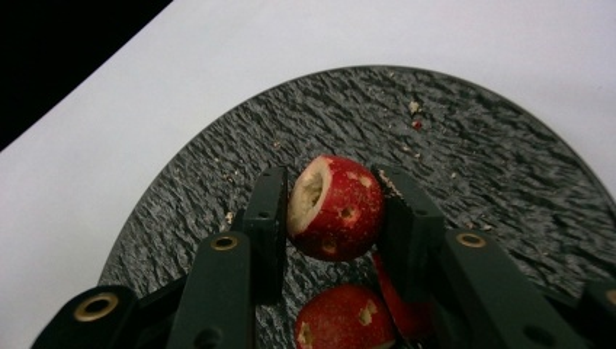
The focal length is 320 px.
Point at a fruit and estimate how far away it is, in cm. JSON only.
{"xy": [334, 215], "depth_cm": 8.1}
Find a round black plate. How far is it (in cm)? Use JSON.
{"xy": [507, 181], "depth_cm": 11.0}
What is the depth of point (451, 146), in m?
0.128
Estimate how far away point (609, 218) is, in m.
0.090
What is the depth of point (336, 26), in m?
0.245
